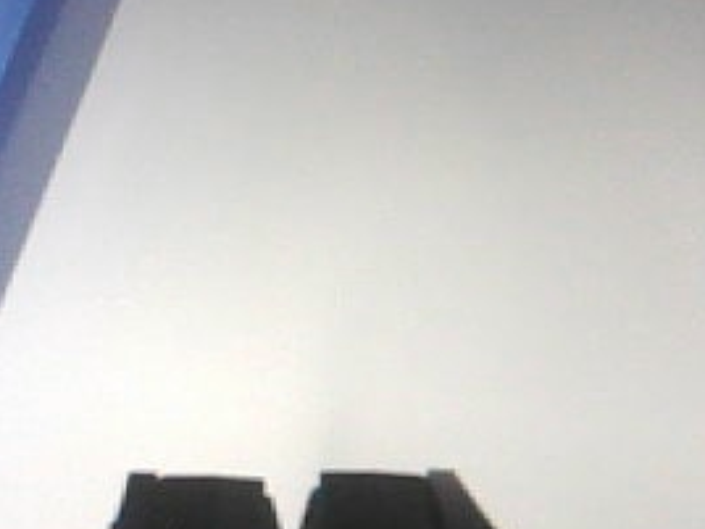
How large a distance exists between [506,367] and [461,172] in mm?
48

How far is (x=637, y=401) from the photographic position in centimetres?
22.6

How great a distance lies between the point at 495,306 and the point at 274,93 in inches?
2.89

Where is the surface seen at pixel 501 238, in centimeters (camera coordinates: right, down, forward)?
(2.8, -0.5, 25.0)

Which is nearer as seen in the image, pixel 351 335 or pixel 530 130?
pixel 351 335

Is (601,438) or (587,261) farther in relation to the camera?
(587,261)

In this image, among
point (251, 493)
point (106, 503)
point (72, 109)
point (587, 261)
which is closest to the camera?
point (251, 493)

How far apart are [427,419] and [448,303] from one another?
2.5cm

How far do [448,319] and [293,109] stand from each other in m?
0.064

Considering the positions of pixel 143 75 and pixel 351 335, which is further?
pixel 143 75

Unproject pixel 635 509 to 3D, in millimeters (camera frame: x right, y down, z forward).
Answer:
(45, 39, 213)

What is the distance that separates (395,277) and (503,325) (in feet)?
0.074

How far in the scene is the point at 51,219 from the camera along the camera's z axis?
26.0 cm

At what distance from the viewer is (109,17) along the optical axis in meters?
0.300

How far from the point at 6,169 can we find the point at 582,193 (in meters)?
0.119

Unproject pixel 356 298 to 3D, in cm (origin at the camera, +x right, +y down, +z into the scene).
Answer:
(0.1, 0.6, 24.3)

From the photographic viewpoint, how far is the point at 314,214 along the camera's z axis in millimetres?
257

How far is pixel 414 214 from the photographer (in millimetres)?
255

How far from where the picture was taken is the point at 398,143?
0.879 feet

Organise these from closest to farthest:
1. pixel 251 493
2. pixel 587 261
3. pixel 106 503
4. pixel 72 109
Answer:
pixel 251 493 < pixel 106 503 < pixel 587 261 < pixel 72 109

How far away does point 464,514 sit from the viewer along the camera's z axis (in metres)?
0.102

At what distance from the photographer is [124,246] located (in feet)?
0.833

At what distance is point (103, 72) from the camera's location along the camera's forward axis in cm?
28.8
